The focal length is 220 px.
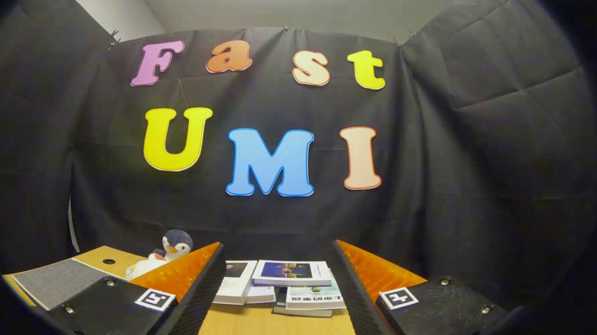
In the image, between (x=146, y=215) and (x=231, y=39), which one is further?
(x=231, y=39)

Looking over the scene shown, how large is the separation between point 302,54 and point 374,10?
148.6cm

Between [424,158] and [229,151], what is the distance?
0.84 meters

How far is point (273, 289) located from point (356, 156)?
0.67m

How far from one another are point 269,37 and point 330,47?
1.100 ft

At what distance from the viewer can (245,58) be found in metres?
0.94

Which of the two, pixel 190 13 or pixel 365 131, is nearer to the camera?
pixel 365 131

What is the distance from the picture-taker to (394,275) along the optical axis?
97mm

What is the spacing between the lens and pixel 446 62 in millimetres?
699

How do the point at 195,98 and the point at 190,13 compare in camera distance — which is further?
the point at 190,13

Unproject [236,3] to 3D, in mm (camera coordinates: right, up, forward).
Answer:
(-590, 1936, 1588)

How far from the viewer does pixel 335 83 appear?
0.98 metres

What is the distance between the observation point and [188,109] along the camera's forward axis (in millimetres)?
871

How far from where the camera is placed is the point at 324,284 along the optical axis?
55.0 centimetres

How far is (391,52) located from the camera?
102.5cm

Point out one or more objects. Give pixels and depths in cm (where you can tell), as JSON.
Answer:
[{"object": "plush penguin", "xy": [170, 248], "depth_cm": 57.5}, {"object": "grey board", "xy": [54, 281]}, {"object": "table", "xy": [259, 328]}]

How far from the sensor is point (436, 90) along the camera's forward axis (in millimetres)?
791

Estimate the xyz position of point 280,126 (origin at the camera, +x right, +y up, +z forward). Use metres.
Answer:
(-0.074, 0.199, 0.918)
